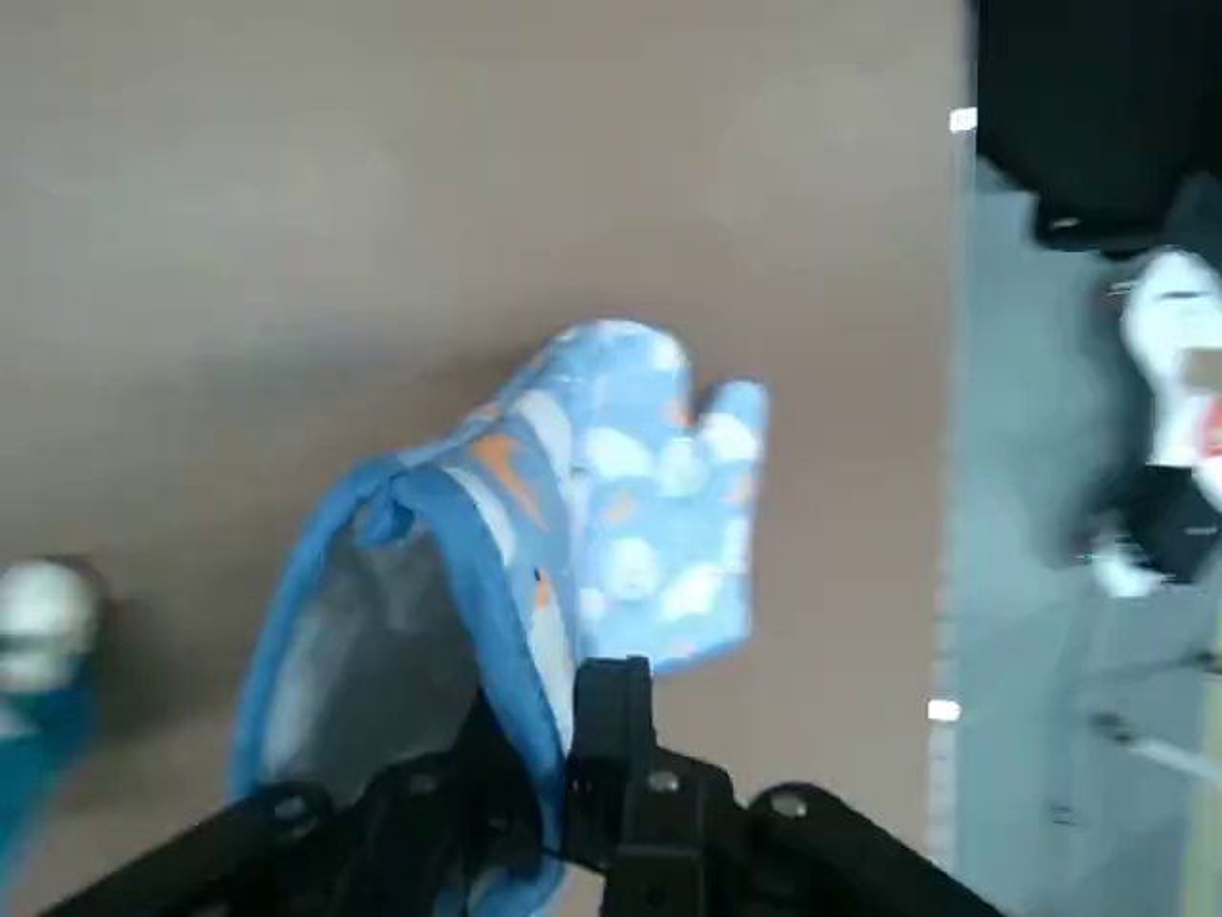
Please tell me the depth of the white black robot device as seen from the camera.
About 173.5 centimetres from the camera.
